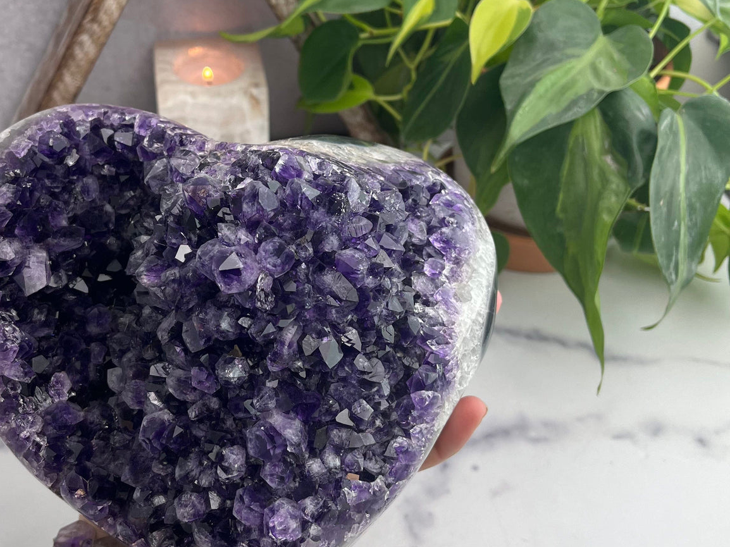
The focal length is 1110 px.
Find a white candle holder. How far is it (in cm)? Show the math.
Location: (213, 88)
Opposite edges: (154, 50), (267, 122)
Apparent size = √((267 − 154)² + (122 − 50)²) = 134 px
Actual size ≈ 7.8 cm
Depth = focal length × actual size ÷ apparent size = 1110 × 7.8 ÷ 134 = 64.6 cm
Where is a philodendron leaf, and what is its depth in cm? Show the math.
Location: (572, 204)
Opposite edges: (563, 124), (603, 370)
Apparent size = √((603 − 563)² + (370 − 124)²) = 249 px
Actual size ≈ 11.6 cm
Depth = focal length × actual size ÷ apparent size = 1110 × 11.6 ÷ 249 = 51.7 cm
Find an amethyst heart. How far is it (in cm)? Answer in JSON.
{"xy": [209, 331], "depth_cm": 37.5}
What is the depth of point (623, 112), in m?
0.519
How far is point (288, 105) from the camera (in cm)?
72.4
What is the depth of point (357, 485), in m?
0.381
